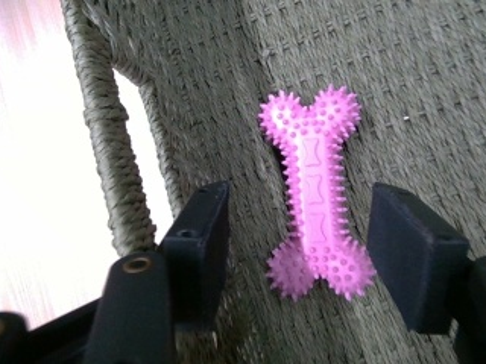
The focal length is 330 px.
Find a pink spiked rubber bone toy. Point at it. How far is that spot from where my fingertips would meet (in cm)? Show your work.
Where the fingertips would meet: at (292, 201), depth ≈ 11.2 cm
Pink spiked rubber bone toy: at (319, 254), depth ≈ 17.4 cm
Forward = object depth − fingertip depth = 17.4 − 11.2 = 6.2 cm
Right of the fingertips ≈ 1.9 cm
Down from the fingertips ≈ 3.2 cm
Straight-line distance = √(forward² + right² + down²) = √(6.2² + 1.9² + 3.2²) = 7.2 cm
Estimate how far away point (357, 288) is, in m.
0.171
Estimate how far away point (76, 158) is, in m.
0.242
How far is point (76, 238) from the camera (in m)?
0.236
